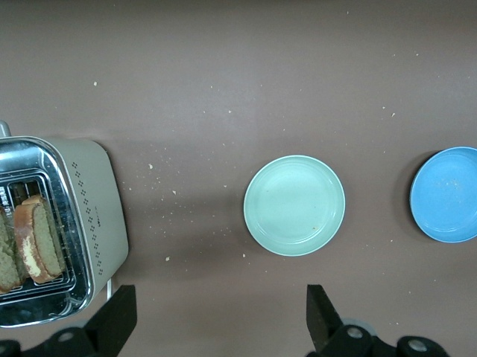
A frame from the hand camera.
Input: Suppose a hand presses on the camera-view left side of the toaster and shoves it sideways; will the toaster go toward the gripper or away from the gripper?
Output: toward the gripper
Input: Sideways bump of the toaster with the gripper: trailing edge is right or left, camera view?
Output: right
